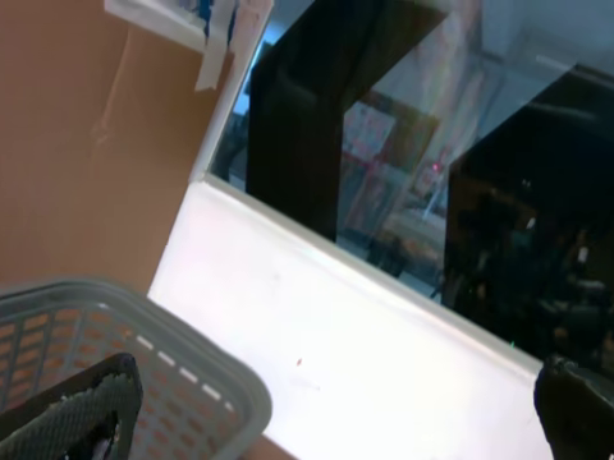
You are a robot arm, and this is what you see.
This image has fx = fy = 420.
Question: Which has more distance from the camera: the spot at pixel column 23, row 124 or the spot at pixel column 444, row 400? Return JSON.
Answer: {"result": "spot at pixel column 444, row 400"}

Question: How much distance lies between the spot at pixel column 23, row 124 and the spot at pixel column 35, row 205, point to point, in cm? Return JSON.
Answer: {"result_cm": 11.1}

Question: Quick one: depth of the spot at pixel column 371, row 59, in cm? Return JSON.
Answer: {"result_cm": 70.4}

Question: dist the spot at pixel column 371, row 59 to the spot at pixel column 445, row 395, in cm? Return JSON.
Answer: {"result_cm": 57.2}

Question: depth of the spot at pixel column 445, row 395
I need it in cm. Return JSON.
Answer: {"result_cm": 65.0}

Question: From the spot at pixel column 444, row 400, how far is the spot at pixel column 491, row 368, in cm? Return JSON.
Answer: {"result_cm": 9.3}

